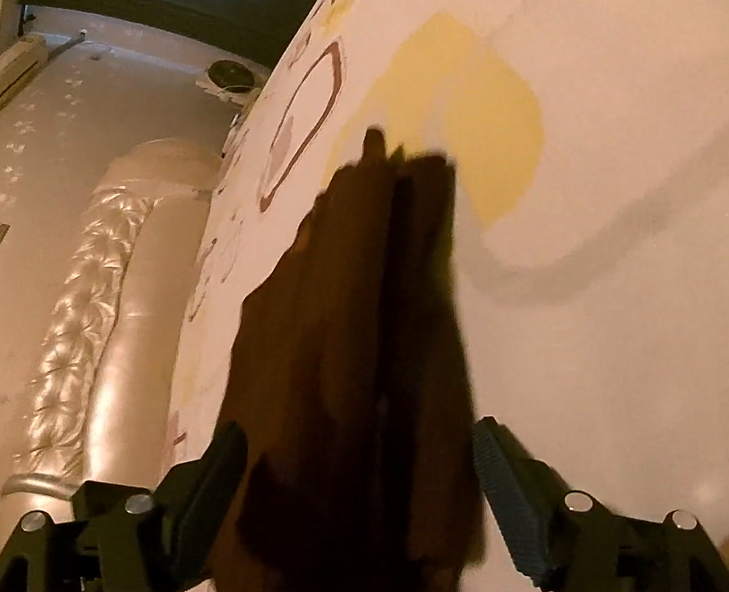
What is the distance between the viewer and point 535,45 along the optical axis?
0.437 feet

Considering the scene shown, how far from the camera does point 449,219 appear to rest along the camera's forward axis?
159mm

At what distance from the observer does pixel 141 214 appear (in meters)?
1.42

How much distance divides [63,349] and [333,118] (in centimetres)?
126.5

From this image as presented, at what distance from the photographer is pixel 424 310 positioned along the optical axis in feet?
0.52

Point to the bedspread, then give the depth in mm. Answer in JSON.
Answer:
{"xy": [649, 231], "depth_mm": 81}

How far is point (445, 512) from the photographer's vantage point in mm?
112

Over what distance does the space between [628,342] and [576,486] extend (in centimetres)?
3.8

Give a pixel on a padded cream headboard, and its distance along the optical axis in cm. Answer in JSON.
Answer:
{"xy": [105, 327], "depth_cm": 113.4}

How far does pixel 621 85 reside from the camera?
0.307ft

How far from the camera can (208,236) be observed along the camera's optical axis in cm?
126.6

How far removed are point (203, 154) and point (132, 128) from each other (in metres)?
0.66

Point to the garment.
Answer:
(361, 391)

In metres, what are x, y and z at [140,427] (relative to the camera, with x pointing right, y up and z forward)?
(-0.664, -0.377, 0.984)

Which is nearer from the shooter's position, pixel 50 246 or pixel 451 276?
pixel 451 276

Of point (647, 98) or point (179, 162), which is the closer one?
point (647, 98)

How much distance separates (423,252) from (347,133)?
18.7 centimetres

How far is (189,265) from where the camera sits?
4.421 ft

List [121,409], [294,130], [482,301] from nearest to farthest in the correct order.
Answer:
[482,301]
[294,130]
[121,409]

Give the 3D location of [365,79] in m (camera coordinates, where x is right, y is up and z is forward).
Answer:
(0.001, 0.194, 0.316)
